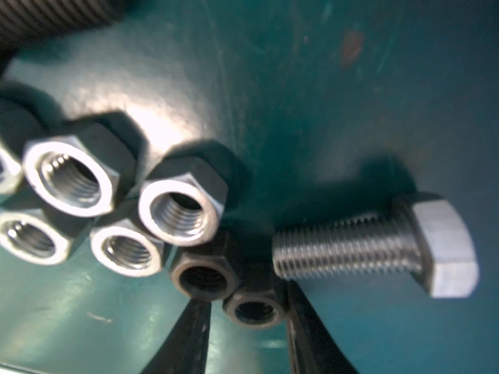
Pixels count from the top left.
### How big is the gap between the gripper tips and the dark nut seen at column 209, row 286 in inches? Number only.
1.1

### The silver screw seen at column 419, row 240 is on the left or the right of the end effector?
right

### up/down in my cam frame to face the silver screw
up

